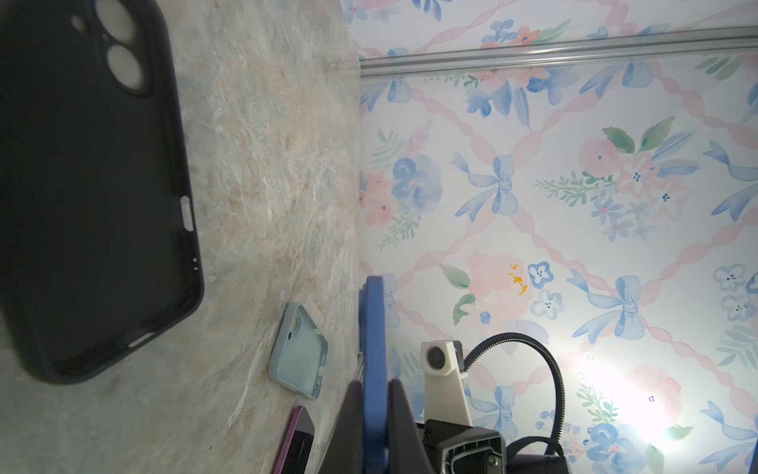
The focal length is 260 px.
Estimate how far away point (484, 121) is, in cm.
66.9
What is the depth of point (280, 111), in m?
0.27
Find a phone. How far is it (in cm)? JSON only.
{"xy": [301, 430], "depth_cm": 30.8}
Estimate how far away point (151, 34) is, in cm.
13.0
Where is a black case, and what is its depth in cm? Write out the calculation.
Pixel: (101, 272)
Edge pixels: (101, 25), (101, 370)
Size in the image = 370 - 25 = 345 px
Actual size ~ 13.6 cm
Distance from the camera = focal length * actual size / size in the image = 260 * 13.6 / 345 = 10.2 cm
